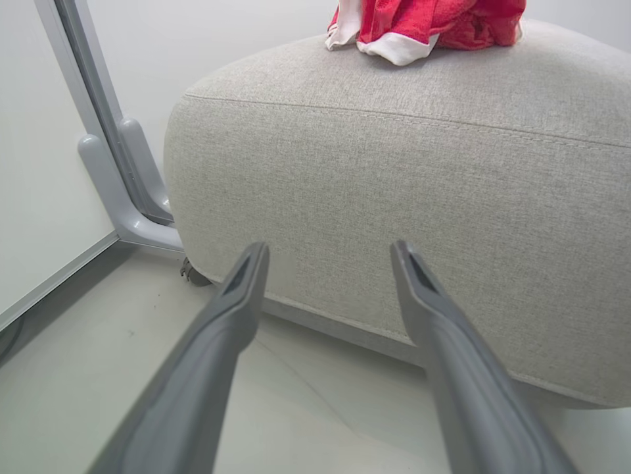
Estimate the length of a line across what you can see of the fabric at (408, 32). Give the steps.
Physical span ≈ 18.1 cm
Endpoints: (328, 32), (518, 32)
Apparent span = 518 - 328 = 190 px
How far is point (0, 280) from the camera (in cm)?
40.1
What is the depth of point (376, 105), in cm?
25.4
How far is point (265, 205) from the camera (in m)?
0.306
